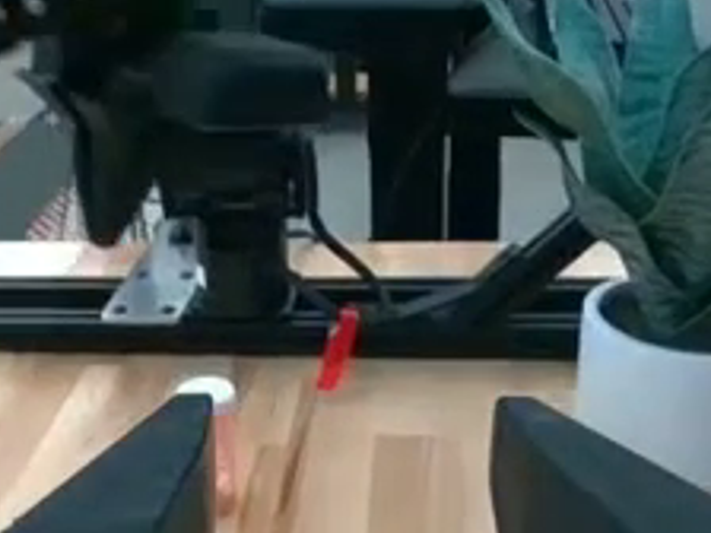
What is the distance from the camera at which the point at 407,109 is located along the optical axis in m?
1.01

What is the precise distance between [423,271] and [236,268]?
160 millimetres

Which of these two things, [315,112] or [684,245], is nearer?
[315,112]

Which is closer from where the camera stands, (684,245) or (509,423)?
(509,423)

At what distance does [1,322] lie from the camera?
2.049ft

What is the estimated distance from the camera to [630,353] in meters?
0.48

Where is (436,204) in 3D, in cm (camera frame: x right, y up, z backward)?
(7.9, 6.3, -105.6)

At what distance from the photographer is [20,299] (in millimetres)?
663

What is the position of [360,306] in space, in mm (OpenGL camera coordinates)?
(1, -24, -627)

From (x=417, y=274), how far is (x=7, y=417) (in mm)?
290

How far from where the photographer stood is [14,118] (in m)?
4.20

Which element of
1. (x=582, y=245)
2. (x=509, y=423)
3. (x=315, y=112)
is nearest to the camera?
(x=509, y=423)

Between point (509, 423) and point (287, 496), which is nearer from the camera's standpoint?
point (509, 423)

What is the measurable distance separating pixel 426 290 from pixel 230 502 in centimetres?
22.9

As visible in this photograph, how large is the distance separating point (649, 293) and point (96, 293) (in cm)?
35.1

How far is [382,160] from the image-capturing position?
1.03 m

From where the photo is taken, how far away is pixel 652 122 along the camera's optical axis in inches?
18.27

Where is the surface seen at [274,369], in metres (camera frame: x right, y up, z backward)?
(-0.049, -0.060, -0.601)

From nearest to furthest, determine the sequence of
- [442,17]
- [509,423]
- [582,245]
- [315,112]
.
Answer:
1. [509,423]
2. [315,112]
3. [582,245]
4. [442,17]

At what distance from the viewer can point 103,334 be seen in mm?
618

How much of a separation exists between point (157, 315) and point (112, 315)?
0.088ft

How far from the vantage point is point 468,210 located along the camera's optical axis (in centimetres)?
109.1
